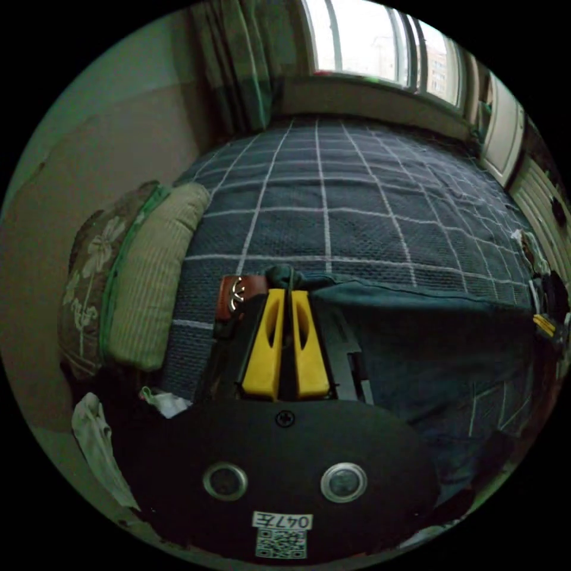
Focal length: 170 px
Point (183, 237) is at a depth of 34 cm.
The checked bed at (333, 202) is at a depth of 43 cm.
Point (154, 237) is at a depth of 28 cm.
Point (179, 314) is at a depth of 33 cm.
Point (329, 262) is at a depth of 35 cm.
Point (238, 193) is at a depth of 50 cm.
